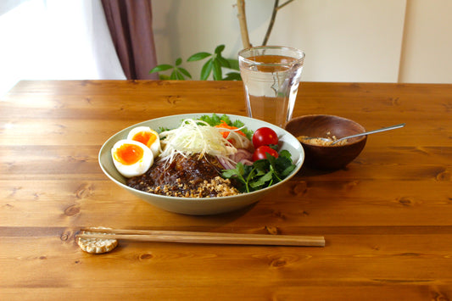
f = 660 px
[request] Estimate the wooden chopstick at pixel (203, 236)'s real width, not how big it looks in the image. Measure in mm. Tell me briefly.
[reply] Roughly 9 mm.
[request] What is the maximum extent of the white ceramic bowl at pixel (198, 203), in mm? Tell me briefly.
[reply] That's around 201 mm.
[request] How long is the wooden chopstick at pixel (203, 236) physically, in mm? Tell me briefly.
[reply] Roughly 243 mm at its longest.
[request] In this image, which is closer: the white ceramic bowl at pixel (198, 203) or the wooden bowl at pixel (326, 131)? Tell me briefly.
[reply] It's the white ceramic bowl.
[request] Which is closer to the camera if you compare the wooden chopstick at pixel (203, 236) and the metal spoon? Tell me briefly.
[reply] The nearer one is the wooden chopstick.
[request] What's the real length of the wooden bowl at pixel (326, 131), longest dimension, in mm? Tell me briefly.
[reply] It's about 95 mm long.
